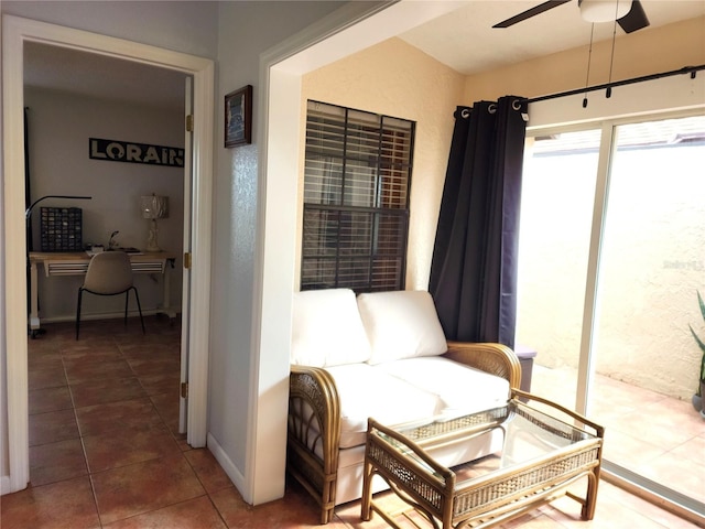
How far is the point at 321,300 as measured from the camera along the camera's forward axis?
274 cm

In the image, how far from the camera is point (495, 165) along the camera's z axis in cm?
297

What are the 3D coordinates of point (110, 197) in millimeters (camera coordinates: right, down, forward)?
(-2552, -703, 5230)

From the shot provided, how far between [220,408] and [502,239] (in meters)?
1.84

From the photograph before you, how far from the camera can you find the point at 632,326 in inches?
106

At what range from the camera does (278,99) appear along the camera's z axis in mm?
2010

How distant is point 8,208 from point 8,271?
0.26 meters

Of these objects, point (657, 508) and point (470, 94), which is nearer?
point (657, 508)

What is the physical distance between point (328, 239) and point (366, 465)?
1.43 m

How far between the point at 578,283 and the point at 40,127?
4.95m

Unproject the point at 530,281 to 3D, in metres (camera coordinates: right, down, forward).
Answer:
(1.16, 0.11, 3.23)

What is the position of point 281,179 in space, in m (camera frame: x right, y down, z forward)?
(-0.29, -0.35, 2.05)

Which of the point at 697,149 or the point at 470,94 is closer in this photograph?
the point at 697,149

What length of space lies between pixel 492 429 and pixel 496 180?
1.43 m

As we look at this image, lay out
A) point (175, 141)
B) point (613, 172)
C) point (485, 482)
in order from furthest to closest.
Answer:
point (175, 141) → point (613, 172) → point (485, 482)

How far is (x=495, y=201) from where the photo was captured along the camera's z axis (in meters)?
2.96

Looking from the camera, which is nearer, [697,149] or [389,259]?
[697,149]

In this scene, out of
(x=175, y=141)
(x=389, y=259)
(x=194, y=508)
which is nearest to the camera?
(x=194, y=508)

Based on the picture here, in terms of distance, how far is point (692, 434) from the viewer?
2.56 metres

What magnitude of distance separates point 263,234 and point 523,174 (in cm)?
186

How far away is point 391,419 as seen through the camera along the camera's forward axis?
220 centimetres

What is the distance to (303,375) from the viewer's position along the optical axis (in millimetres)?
2230

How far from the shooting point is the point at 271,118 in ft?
6.57
